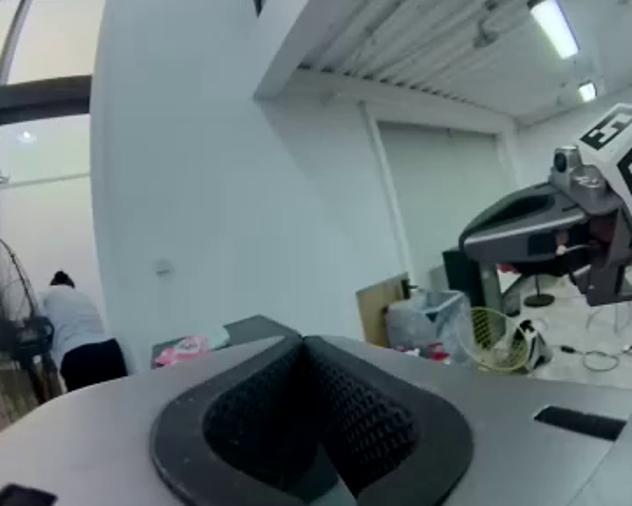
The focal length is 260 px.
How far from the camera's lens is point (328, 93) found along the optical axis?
6.911 ft

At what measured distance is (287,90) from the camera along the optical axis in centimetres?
190.3

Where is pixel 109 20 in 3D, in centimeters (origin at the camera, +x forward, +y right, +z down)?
(118.4, -157.5, -172.2)

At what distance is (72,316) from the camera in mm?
1096

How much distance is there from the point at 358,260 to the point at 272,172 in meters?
1.03

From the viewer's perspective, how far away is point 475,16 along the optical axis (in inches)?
58.38

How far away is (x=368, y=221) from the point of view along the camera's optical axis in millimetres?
2377

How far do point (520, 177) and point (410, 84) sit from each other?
379.6 cm

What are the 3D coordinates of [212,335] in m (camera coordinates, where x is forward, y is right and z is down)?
(1.087, -0.436, 0.364)

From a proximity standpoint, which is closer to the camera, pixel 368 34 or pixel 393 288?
pixel 368 34

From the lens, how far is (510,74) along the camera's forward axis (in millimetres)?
2563

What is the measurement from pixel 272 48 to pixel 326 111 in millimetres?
912

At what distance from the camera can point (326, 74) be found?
6.789 feet

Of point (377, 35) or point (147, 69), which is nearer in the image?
point (147, 69)

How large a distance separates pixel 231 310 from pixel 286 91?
1.78 m

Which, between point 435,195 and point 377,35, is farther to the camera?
point 435,195

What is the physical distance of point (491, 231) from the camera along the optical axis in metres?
0.22

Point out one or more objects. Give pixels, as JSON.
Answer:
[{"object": "standing fan", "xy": [0, 295]}, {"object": "person", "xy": [74, 330]}]
